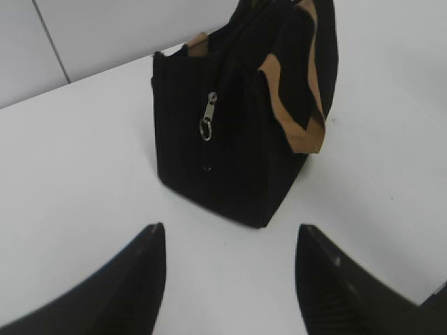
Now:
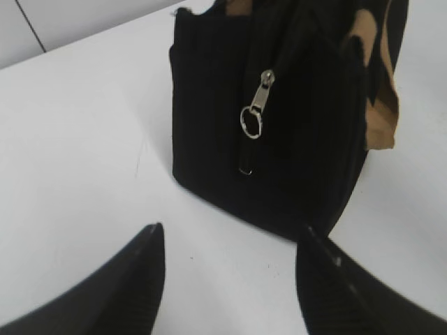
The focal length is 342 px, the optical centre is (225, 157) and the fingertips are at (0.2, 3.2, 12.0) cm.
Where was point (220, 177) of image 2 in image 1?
[189, 173]
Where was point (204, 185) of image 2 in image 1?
[180, 182]
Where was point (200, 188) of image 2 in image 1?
[177, 185]
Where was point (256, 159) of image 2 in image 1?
[212, 157]
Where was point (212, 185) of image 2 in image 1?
[185, 181]
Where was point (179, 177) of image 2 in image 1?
[162, 177]
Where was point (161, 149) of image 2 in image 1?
[151, 158]
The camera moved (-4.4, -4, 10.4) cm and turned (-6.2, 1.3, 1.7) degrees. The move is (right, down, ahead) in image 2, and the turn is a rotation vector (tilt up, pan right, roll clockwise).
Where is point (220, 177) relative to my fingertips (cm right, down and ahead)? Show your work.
Match in image 1: (189, 173)
Lens distortion: small
Corrected for the turn = (189, 173) rotated by (6.2, -1.3, -1.7) degrees = (181, 137)
Parallax in y = 137 − 177 = -40 px
Pixels from centre = 137 − 157 = -20 px
Depth = (focal length × move down − pixels from centre × move ahead) ÷ parallax = (342 × (-4) − (-20) × 10.4) ÷ (-40) = (-1368 − (-208)) ÷ (-40) = -1160 ÷ (-40) = 29.0 cm
Right of the camera = (x − centre x) × depth ÷ focal length = (220 − 225) × 29.0 ÷ 342 = -0.4 cm
Down from the camera = (y − centre y) × depth ÷ focal length = (177 − 157) × 29.0 ÷ 342 = 1.7 cm
Offset = (right, down, depth) − fingertips = (-0.4, 1.7, 29.0) − (0.2, 3.2, 12.0) = (-0.6, -1.5, 17.0) cm
Between the fingers? no
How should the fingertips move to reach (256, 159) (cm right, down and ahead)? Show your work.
Match in image 1: (212, 157)
Lens distortion: small
Corrected for the turn = (212, 157) rotated by (6.2, -1.3, -1.7) degrees = (204, 120)
Parallax in x = 204 − 256 = -52 px
Pixels from centre = 204 − 225 = -21 px
Depth = (focal length × move right − pixels from centre × move ahead) ÷ parallax = (342 × (-4.4) − (-21) × 10.4) ÷ (-52) = (-1504.8 − (-218.4)) ÷ (-52) = -1286.4 ÷ (-52) = 24.7 cm
Right of the camera = (x − centre x) × depth ÷ focal length = (256 − 225) × 24.7 ÷ 342 = 2.2 cm
Down from the camera = (y − centre y) × depth ÷ focal length = (159 − 157) × 24.7 ÷ 342 = 0.1 cm
Offset = (right, down, depth) − fingertips = (2.2, 0.1, 24.7) − (0.2, 3.2, 12.0) = (2.0, -3.1, 12.7) cm
Between the fingers? no
